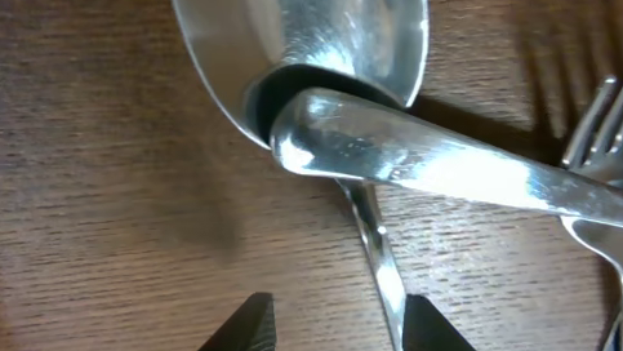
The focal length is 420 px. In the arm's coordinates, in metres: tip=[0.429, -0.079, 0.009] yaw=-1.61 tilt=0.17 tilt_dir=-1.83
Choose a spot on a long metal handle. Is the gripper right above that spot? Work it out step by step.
Long metal handle: pixel (342, 137)
Spot straight below the gripper: (323, 263)
Error right in the image ≈ 0.002 m
Error up in the image ≈ 0.041 m
Image right, in the arm's axes = (cos(yaw), sin(yaw)) = (cos(-1.61), sin(-1.61)) = (-0.039, -0.999)
Image up, in the arm's axes = (-sin(yaw), cos(yaw)) = (0.999, -0.039)
Move = error right × image right + error up × image up = 0.002 × (-0.039, -0.999) + 0.041 × (0.999, -0.039) = (0.041, -0.004) m
New position = tip + move = (0.429, -0.079) + (0.041, -0.004) = (0.470, -0.083) m
Length of the move = √(0.041² + (-0.004)²) = 0.041 m
Lined up (within 0.02 m)? 0.041 ≥ 0.02, so no
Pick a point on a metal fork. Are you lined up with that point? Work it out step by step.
Metal fork: pixel (609, 154)
Spot straight below the gripper: (323, 263)
Error right in the image ≈ 0.072 m
Error up in the image ≈ 0.028 m
Image right, in the arm's axes = (cos(yaw), sin(yaw)) = (cos(-1.61), sin(-1.61)) = (-0.039, -0.999)
Image up, in the arm's axes = (-sin(yaw), cos(yaw)) = (0.999, -0.039)
Move = error right × image right + error up × image up = 0.072 × (-0.039, -0.999) + 0.028 × (0.999, -0.039) = (0.025, -0.073) m
New position = tip + move = (0.429, -0.079) + (0.025, -0.073) = (0.454, -0.152) m
Length of the move = √(0.025² + (-0.073)²) = 0.077 m
Lined up (within 0.02 m)? 0.077 ≥ 0.02, so no
